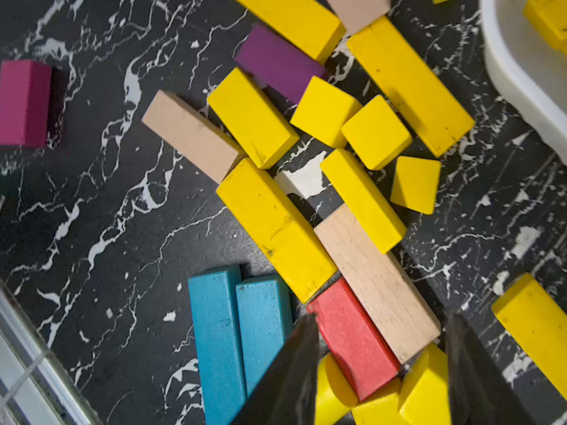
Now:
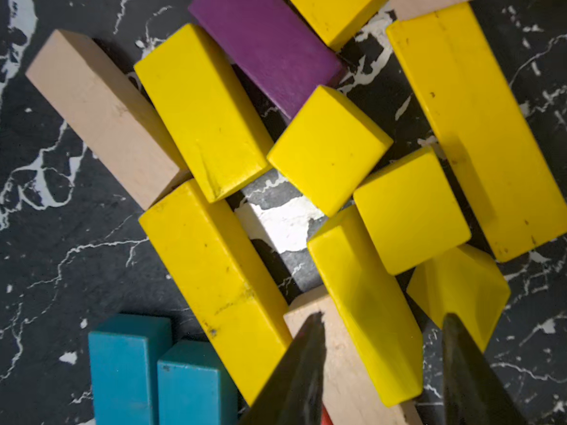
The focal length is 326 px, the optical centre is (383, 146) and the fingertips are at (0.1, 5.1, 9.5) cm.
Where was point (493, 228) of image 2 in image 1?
[428, 137]
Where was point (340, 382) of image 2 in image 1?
[356, 264]
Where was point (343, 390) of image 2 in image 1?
[359, 268]
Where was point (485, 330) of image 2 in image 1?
[433, 194]
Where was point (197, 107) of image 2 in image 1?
[245, 112]
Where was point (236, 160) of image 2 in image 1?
[272, 138]
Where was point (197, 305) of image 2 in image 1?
[258, 236]
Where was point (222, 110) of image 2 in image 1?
[260, 109]
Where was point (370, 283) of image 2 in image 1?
[359, 178]
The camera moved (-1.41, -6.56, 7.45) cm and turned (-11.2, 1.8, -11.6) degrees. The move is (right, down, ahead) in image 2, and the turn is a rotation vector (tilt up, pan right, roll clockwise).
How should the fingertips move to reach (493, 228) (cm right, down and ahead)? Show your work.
Same point in image 1: (428, 137)
Lens distortion: small
With the camera's turn undone = (428, 137) rotated by (11.2, -1.8, 11.6) degrees = (426, 81)
Disparity in y = 81 - 228 = -147 px
Pixels from centre = 81 - 146 = -65 px
Depth = (focal length × move down - pixels from centre × move ahead) / disparity = (326 × (-6.56) - (-65) × 7.45) / (-147) = (-2138.56 - (-484.25)) / (-147) = -1654.31 / (-147) = 11.3 cm
Right of the camera = (x - centre x) × depth / focal length = (493 - 383) × 11.3 / 326 = 3.8 cm
Down from the camera = (y - centre y) × depth / focal length = (228 - 146) × 11.3 / 326 = 2.8 cm
From the fingertips = (right, down, depth) - fingertips = (3.8, 2.8, 11.3) - (0.1, 5.1, 9.5) = (3.7, -2.3, 1.8) cm
Between the fingers? no
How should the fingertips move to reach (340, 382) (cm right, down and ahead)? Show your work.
Same point in image 1: (356, 264)
Lens distortion: small
With the camera's turn undone = (356, 264) rotated by (11.2, -1.8, 11.6) degrees = (331, 188)
Disparity in y = 188 - 382 = -194 px
Pixels from centre = 188 - 146 = 42 px
Depth = (focal length × move down - pixels from centre × move ahead) / disparity = (326 × (-6.56) - 42 × 7.45) / (-194) = (-2138.56 - 312.9) / (-194) = -2451.46 / (-194) = 12.6 cm
Right of the camera ≈ -1.6 cm
Down from the camera ≈ 8.5 cm
From the fingertips = (right, down, depth) - fingertips = (-1.6, 8.5, 12.6) - (0.1, 5.1, 9.5) = (-1.7, 3.4, 3.1) cm
Between the fingers? no
